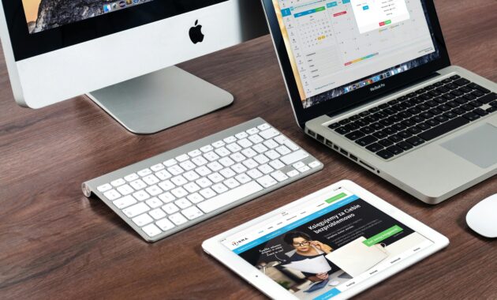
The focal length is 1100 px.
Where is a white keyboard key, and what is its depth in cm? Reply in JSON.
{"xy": [229, 196], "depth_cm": 136.9}
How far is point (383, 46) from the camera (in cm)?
156.5
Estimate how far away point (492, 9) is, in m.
1.911
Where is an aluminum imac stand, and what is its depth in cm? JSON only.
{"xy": [159, 99], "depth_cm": 159.2}
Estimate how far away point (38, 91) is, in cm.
140.6
